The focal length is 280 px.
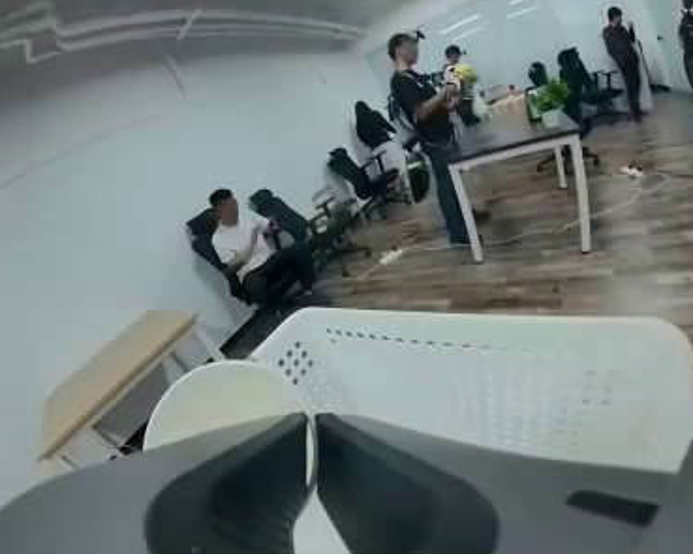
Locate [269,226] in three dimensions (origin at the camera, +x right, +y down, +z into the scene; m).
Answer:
(-0.649, -0.437, 2.324)

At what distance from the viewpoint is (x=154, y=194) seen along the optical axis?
6.437ft

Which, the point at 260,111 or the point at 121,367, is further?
the point at 260,111

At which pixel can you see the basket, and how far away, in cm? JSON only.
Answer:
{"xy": [523, 387], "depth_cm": 21.5}

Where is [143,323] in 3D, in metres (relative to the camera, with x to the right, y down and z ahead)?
(-1.358, 0.325, 1.602)

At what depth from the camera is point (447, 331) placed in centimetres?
23.5

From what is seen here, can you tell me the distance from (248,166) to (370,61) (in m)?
3.520

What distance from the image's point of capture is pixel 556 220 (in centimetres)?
194.6

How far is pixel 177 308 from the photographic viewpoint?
2066 mm

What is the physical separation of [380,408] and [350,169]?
3.745 m

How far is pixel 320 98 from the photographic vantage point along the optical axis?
368.8 cm

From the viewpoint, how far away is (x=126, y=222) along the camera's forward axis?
1.777 metres

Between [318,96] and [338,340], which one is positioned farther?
[318,96]

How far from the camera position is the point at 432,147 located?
6.227 feet

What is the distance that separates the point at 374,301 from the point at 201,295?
1.472m

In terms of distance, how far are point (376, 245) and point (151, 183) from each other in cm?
229.8

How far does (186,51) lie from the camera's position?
2162 mm

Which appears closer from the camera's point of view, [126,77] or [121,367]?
[121,367]
